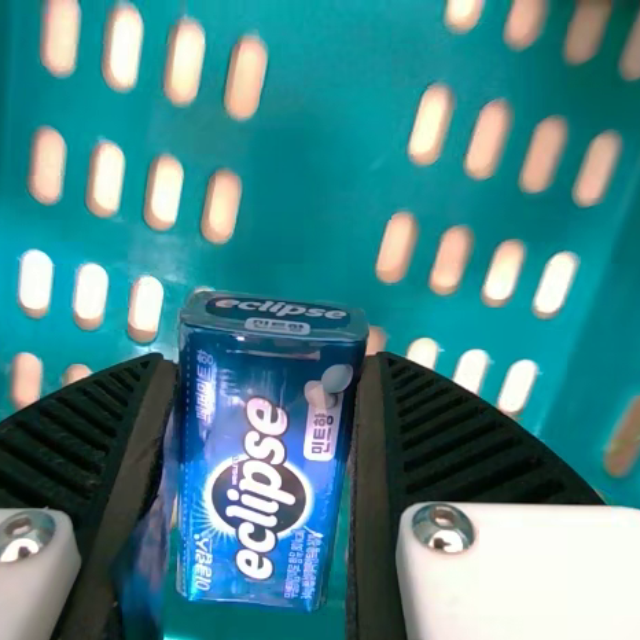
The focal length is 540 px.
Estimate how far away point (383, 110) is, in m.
0.158
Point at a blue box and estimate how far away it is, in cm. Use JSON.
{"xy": [268, 367], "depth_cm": 11.2}
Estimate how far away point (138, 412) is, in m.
0.101
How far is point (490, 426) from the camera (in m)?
0.096
